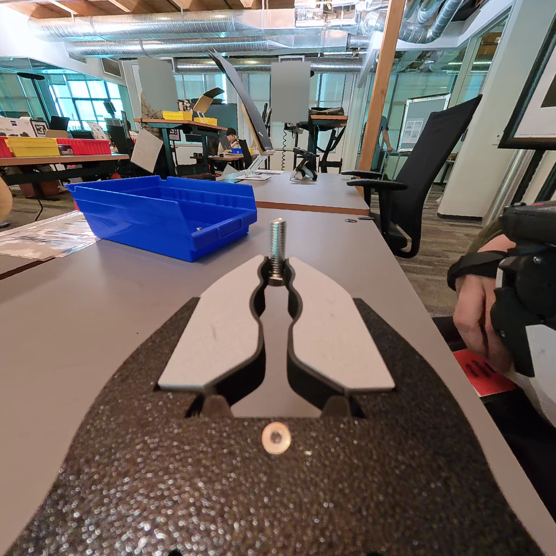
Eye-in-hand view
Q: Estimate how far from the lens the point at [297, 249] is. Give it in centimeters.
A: 46.2 cm
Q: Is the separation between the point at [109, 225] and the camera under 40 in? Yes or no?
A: Yes
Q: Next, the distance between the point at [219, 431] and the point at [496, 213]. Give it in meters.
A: 4.356 m
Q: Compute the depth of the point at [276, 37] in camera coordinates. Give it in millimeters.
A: 4669 mm
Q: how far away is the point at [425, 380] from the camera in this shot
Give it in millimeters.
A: 64 mm
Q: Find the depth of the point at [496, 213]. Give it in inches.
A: 123.2 in
